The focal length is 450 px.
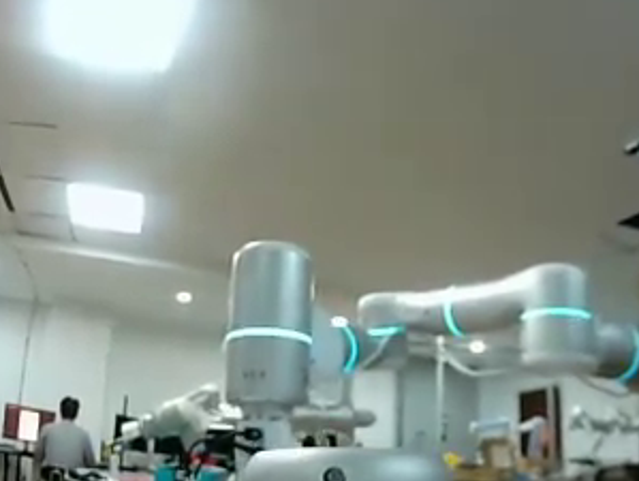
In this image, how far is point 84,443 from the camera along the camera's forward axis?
127.79 inches

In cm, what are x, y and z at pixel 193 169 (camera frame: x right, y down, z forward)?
(-80.5, -47.6, 283.0)

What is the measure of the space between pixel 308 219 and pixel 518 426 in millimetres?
3543

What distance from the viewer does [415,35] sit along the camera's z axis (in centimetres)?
184.1

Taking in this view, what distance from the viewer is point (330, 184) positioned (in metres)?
2.954

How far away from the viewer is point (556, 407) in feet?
15.734

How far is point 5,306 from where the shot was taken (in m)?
4.257

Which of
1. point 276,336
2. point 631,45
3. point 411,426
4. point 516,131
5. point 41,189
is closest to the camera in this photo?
point 276,336

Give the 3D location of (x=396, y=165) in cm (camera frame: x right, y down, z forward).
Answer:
(45.5, -46.4, 271.1)

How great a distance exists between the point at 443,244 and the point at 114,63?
2.697 metres

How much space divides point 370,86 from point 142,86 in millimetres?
1149

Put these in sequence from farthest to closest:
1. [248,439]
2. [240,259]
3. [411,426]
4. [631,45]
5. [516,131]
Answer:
[411,426] → [516,131] → [631,45] → [240,259] → [248,439]

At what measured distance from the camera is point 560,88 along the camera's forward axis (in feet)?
6.357

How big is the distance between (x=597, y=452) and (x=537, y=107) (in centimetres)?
264.0

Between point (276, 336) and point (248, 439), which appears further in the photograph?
point (276, 336)

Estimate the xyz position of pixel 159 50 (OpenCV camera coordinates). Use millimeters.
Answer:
(-729, -902, 1865)

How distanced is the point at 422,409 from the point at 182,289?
113.40 inches

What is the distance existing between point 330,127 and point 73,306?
3.655 metres

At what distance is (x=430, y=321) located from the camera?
861 millimetres

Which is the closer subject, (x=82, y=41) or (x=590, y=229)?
(x=82, y=41)

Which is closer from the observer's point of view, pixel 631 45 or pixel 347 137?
pixel 631 45

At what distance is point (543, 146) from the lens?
7.700 ft

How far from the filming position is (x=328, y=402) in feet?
6.903
